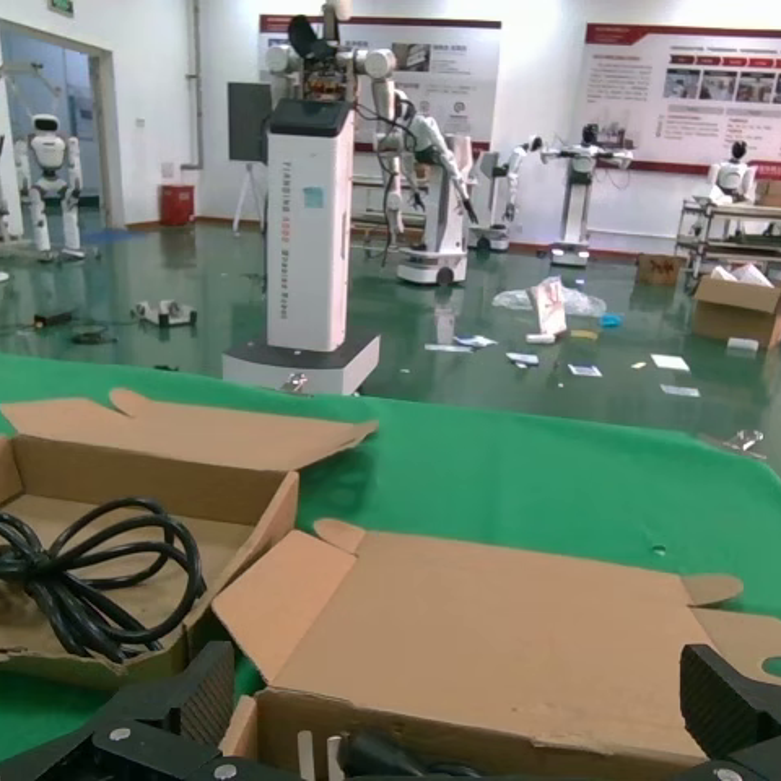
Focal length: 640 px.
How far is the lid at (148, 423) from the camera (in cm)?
58.0
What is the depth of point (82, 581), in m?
0.415
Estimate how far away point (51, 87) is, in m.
5.530
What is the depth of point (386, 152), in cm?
449.5
